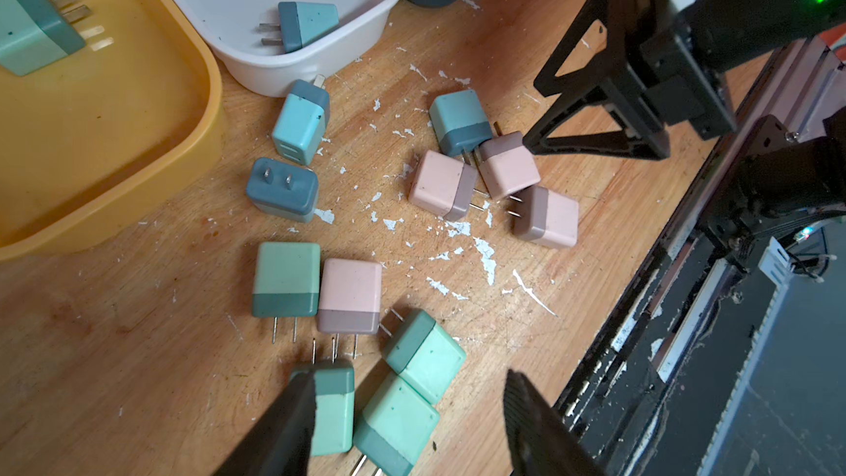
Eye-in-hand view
To line up with the teal plug at <17, 24>, should the gripper sidestep left or right? -> Left
Right or left: which way would the yellow tray at <63, 148> need to move to be horizontally centred in the frame? -> Right
If someone slid the teal plug at <17, 24> over to the yellow tray at <63, 148>, would it travel up or down in the frame? -> Down
i'm wondering: would 40 centimeters forward leave the fingertips short of the teal plug at <17, 24>? Answer yes or no. -> No
